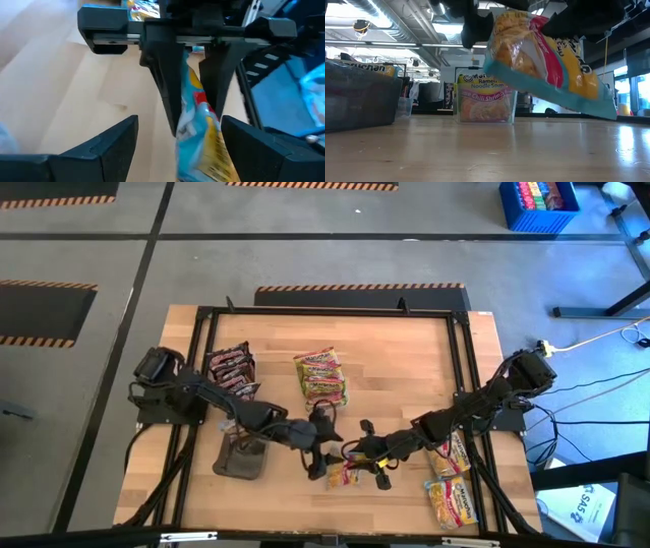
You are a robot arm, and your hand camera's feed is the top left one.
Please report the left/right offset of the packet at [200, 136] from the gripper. Probably 1.3 cm right.
